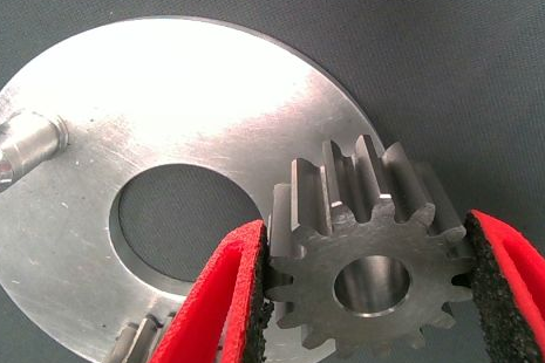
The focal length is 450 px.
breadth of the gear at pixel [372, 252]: 4 cm
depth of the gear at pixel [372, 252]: 8 cm
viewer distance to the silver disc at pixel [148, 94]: 13 cm
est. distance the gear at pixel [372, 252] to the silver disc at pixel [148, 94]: 8 cm
